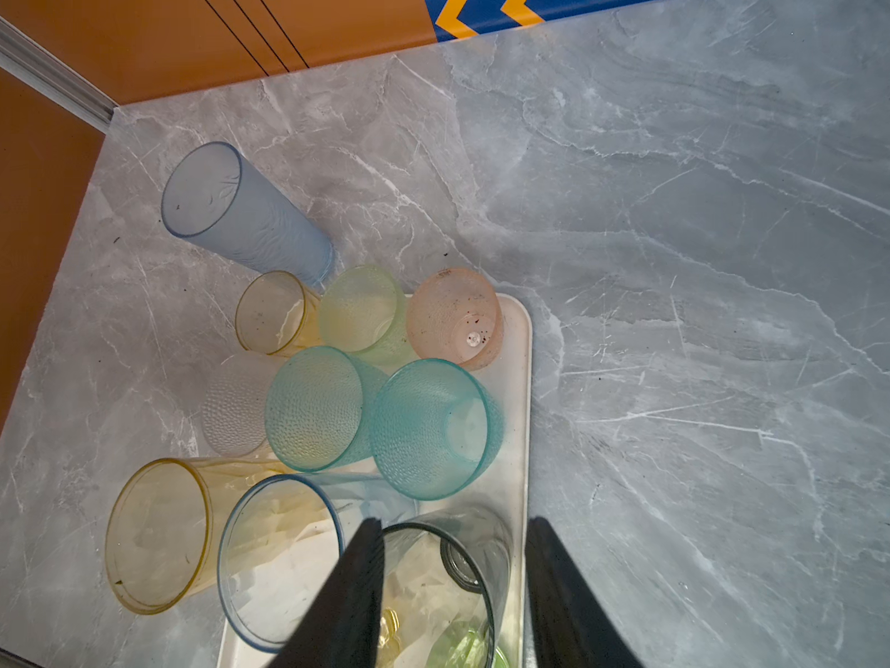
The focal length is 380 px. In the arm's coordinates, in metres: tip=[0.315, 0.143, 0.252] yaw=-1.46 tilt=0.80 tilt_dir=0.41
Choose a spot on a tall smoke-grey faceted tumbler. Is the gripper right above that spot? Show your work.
Tall smoke-grey faceted tumbler: pixel (219, 184)
Where the gripper would land: (538, 470)
Gap right in the picture ≈ -0.258 m
Gap up in the picture ≈ 0.230 m
Picture right, in the arm's axes = (cos(yaw), sin(yaw)) = (cos(-1.46), sin(-1.46)) = (0.111, -0.994)
Picture up, in the arm's axes = (-sin(yaw), cos(yaw)) = (0.994, 0.111)
Move = gap right × picture right + gap up × picture up = -0.258 × (0.111, -0.994) + 0.230 × (0.994, 0.111) = (0.200, 0.282) m
New position = tip + move = (0.315, 0.143) + (0.200, 0.282) = (0.515, 0.425) m
Distance to move = √(0.200² + 0.282²) = 0.346 m
Lined up (within 0.02 m)? 0.346 ≥ 0.02, so no
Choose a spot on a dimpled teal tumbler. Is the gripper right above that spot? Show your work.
Dimpled teal tumbler: pixel (438, 418)
Where the gripper would land: (538, 470)
Gap right in the picture ≈ -0.048 m
Gap up in the picture ≈ 0.035 m
Picture right, in the arm's axes = (cos(yaw), sin(yaw)) = (cos(-1.46), sin(-1.46)) = (0.111, -0.994)
Picture up, in the arm's axes = (-sin(yaw), cos(yaw)) = (0.994, 0.111)
Move = gap right × picture right + gap up × picture up = -0.048 × (0.111, -0.994) + 0.035 × (0.994, 0.111) = (0.029, 0.052) m
New position = tip + move = (0.315, 0.143) + (0.029, 0.052) = (0.344, 0.195) m
Distance to move = √(0.029² + 0.052²) = 0.060 m
Lined up (within 0.02 m)? 0.060 ≥ 0.02, so no
